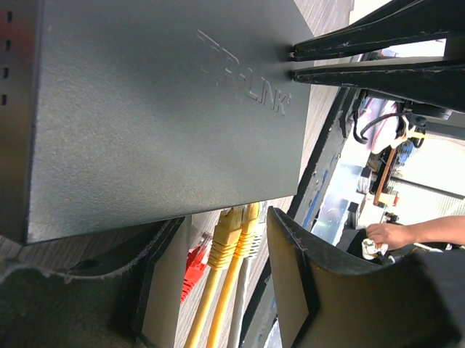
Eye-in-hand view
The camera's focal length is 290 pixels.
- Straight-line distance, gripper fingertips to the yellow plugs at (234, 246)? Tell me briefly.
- From the fingertips, the distance to the yellow plugs at (234, 246) comes to 19 millimeters.
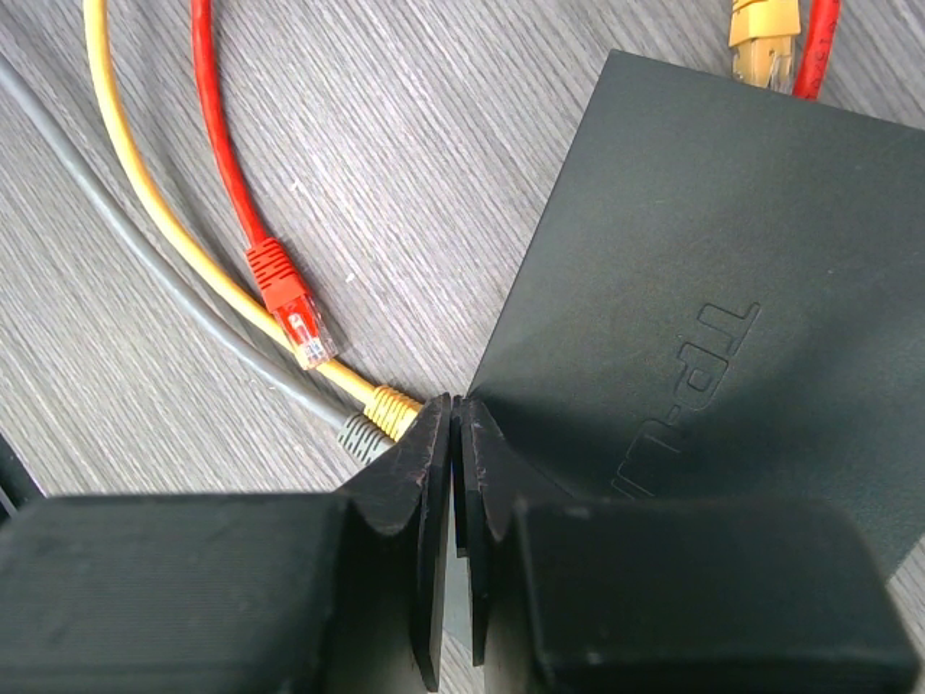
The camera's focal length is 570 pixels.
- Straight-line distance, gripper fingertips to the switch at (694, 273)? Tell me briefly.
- From the fingertips, the distance to the switch at (694, 273) comes to 68 millimeters.
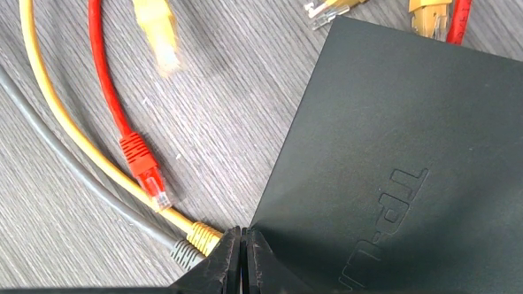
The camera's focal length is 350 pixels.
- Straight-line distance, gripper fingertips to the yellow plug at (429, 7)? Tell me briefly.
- From the fingertips, the distance to the yellow plug at (429, 7) comes to 121 millimeters.
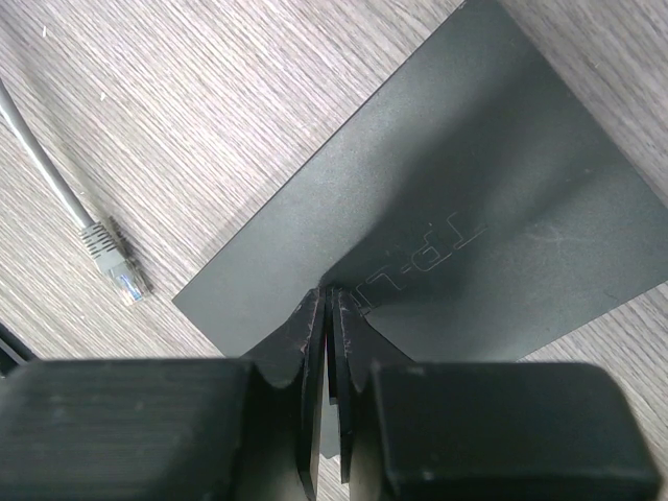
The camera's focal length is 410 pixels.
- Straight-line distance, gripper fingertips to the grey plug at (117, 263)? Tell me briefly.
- From the fingertips, the distance to the grey plug at (117, 263) comes to 121 millimeters.
